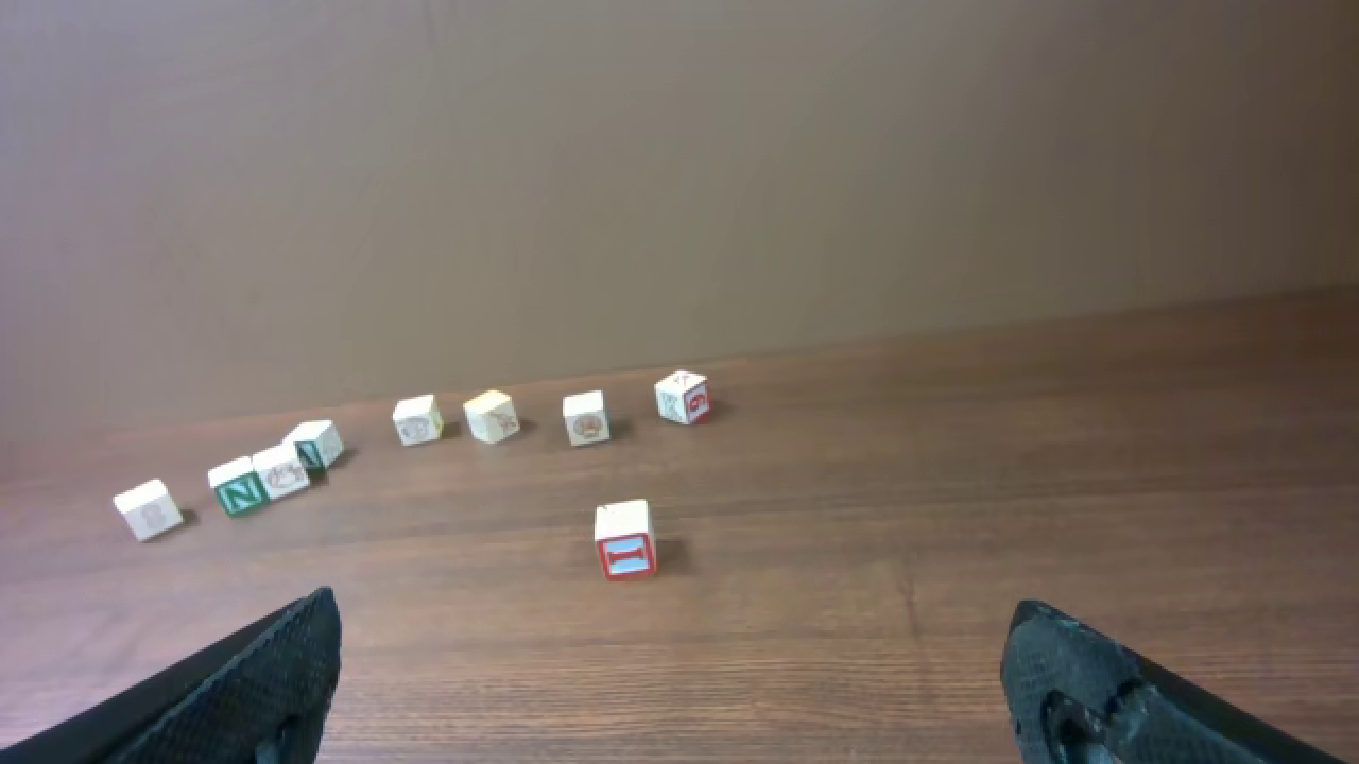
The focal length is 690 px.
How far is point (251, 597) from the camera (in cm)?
42.1
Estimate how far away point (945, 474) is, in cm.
41.8
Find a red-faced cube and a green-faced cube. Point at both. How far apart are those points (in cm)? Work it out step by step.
Red-faced cube: pixel (682, 391), depth ≈ 51.8 cm
Green-faced cube: pixel (238, 487), depth ≈ 51.0 cm
Gap across the image ≈ 33.9 cm
Depth gap = 51.8 − 51.0 = 0.8 cm
Total distance = √(gap across the image² + depth gap²) = √(33.9² + 0.8²) = 33.9 cm
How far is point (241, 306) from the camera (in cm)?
63.8
